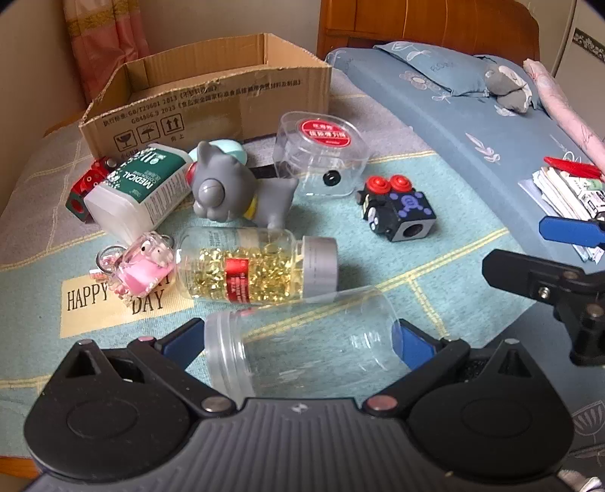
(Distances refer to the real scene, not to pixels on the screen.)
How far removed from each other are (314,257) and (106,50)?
0.892m

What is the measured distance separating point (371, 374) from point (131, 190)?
0.202 metres

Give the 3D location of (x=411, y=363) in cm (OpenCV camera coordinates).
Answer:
(5.0, 4.8, 11.0)

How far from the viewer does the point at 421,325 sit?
0.174 metres

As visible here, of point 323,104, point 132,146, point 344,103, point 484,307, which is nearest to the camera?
point 484,307

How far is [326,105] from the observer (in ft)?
0.898

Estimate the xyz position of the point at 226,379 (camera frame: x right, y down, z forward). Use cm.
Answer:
(-3.0, 5.1, 10.5)

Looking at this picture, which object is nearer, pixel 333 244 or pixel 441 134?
pixel 333 244

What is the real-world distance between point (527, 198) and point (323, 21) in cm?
95.8

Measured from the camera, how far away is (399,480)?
36 mm

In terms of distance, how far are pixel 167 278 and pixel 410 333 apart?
0.163 meters

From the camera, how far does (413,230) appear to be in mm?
206

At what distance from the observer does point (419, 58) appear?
0.767 meters

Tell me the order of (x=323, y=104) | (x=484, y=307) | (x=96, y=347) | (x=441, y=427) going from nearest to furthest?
(x=441, y=427) < (x=96, y=347) < (x=484, y=307) < (x=323, y=104)

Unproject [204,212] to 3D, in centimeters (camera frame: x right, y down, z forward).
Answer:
(-6.4, -2.8, 18.3)

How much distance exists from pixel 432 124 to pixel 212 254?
2.147ft

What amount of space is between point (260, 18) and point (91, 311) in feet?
4.034

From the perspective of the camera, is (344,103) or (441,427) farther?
(344,103)

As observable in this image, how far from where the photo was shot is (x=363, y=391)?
0.441ft

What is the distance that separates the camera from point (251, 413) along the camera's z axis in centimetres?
5.6

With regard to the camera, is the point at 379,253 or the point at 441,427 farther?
the point at 379,253

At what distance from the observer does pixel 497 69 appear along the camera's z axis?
66.0 cm

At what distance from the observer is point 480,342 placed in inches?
6.46
